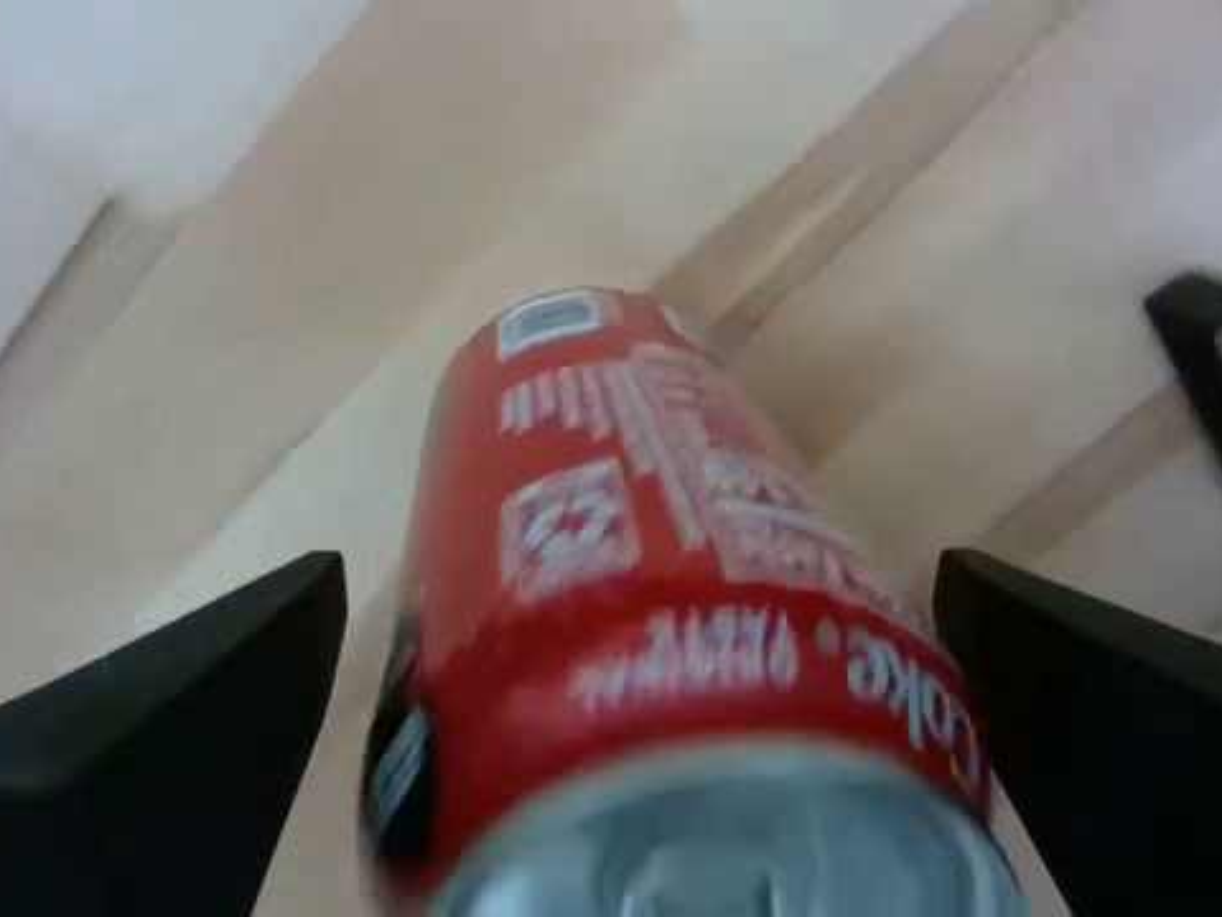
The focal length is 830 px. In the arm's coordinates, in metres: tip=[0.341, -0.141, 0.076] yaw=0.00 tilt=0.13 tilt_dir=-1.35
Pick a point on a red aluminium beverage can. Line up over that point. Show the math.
Red aluminium beverage can: at (658, 612)
Spot straight below the gripper: (622, 372)
Error right in the image ≈ -0.006 m (measured parallel to the ground, though from here the point appears right of the landing spot)
Error up in the image ≈ 0.025 m (measured parallel to the ground, though from here the point appears below the landing spot)
Image right, in the arm's axes = (cos(yaw), sin(yaw)) = (cos(0.00), sin(0.00)) = (1.000, 0.000)
Image up, in the arm's axes = (-sin(yaw), cos(yaw)) = (0.000, 1.000)
Move = error right × image right + error up × image up = -0.006 × (1.000, 0.000) + 0.025 × (0.000, 1.000) = (-0.006, 0.025) m
Goal = tip + move = (0.341, -0.141) + (-0.006, 0.025) = (0.335, -0.116) m
Length of the move = √((-0.006)² + 0.025²) = 0.026 m
Lined up already (within 0.02 m)? 0.026 ≥ 0.02, so no
